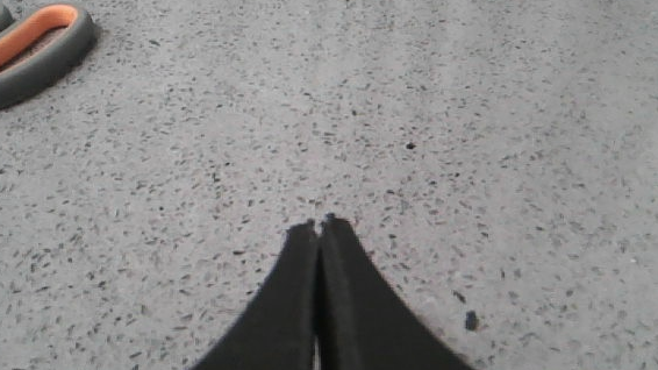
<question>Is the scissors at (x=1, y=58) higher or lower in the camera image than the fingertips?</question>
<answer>Higher.</answer>
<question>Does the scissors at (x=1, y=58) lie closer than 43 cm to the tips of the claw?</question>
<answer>Yes.</answer>
